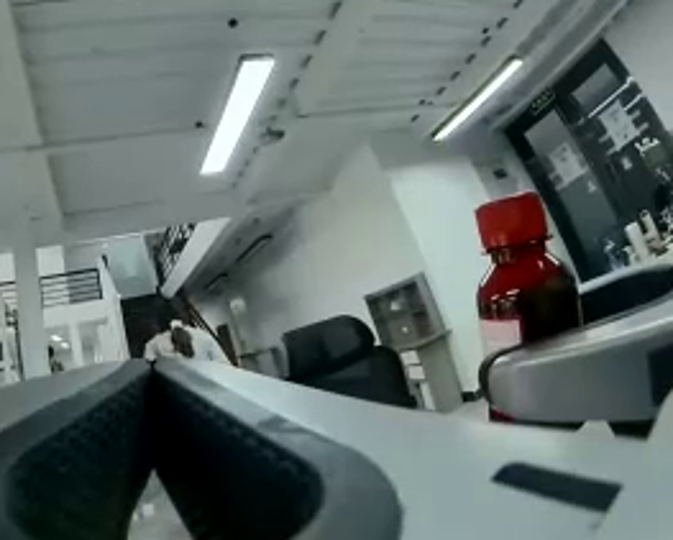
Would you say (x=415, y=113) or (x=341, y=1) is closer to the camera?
(x=341, y=1)

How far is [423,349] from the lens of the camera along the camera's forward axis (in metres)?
3.99

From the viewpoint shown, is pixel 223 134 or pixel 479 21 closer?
pixel 223 134

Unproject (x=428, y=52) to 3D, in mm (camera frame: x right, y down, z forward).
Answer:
(909, -1763, 3211)

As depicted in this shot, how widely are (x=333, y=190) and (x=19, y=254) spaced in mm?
3516

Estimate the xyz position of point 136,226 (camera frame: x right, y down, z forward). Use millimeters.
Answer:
(-1943, -384, 3524)

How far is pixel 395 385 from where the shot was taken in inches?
57.71

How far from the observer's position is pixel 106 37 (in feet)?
4.89

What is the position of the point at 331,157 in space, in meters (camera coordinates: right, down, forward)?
(-0.011, -1.192, 4.242)

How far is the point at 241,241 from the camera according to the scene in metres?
5.14

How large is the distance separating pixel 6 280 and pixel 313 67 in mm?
4059

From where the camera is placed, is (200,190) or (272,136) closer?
(272,136)

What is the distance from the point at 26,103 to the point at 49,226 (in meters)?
1.98

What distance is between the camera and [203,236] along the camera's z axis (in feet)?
15.44

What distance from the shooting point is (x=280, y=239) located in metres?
5.57

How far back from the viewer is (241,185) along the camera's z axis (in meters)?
4.02

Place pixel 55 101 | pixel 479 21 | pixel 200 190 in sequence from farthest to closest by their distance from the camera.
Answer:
pixel 200 190, pixel 479 21, pixel 55 101

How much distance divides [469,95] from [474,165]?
1550mm

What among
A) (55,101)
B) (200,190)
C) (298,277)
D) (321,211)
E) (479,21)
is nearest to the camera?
(55,101)

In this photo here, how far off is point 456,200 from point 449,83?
123.8cm

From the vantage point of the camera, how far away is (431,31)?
9.604ft

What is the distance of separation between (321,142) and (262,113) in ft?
3.06

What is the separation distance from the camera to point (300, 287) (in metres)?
5.55
